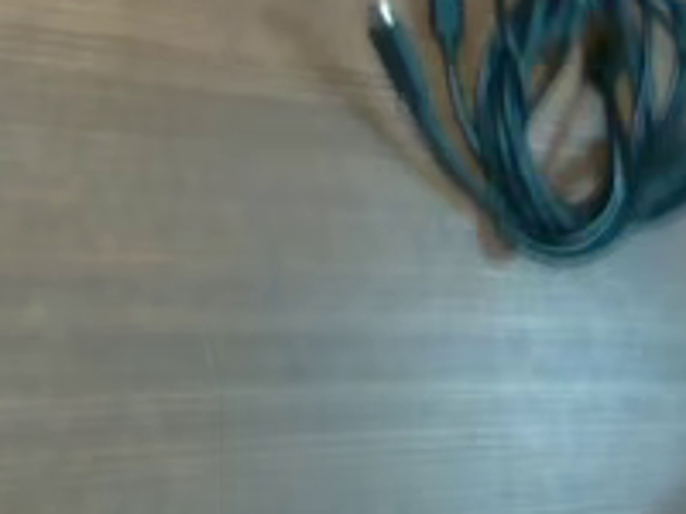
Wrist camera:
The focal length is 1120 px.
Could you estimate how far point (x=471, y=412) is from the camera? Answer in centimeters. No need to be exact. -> about 33 centimeters
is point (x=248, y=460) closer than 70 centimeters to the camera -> yes
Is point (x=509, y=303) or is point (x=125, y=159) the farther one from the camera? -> point (x=509, y=303)
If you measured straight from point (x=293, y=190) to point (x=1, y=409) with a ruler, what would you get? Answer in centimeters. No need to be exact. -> about 9 centimeters
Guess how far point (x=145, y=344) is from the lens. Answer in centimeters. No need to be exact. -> about 29 centimeters
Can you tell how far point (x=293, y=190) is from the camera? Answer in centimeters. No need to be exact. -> about 31 centimeters
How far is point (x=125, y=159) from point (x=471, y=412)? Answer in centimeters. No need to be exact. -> about 13 centimeters
